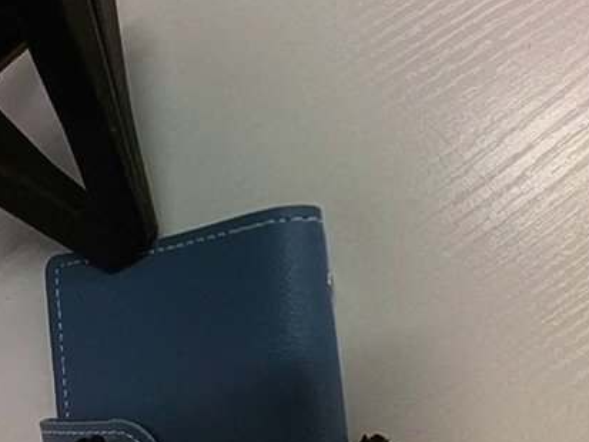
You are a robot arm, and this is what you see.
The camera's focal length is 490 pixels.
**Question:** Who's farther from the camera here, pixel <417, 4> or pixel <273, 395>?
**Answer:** Pixel <417, 4> is further.

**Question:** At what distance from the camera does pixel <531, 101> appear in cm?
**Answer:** Around 9.9 cm.

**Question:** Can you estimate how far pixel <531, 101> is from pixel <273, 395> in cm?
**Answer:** Around 8.4 cm.

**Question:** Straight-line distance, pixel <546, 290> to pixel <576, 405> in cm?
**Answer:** Somewhere around 2.6 cm.

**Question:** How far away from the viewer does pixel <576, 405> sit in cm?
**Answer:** Around 8.7 cm.

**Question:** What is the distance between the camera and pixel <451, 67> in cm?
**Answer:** I'd estimate 10.7 cm.

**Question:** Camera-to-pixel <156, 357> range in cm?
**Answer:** Somewhere near 10.1 cm.

